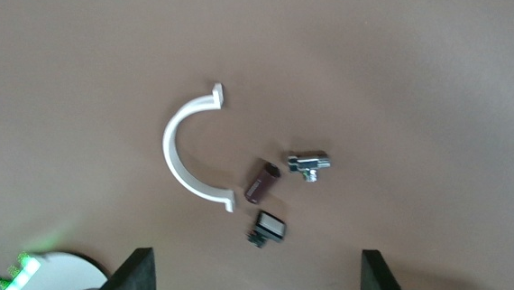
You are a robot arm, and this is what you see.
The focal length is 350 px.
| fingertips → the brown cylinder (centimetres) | 34 |
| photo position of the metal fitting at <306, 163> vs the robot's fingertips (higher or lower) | higher |
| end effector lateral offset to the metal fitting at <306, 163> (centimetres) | 5 right |
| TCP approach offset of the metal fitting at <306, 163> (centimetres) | 34 |
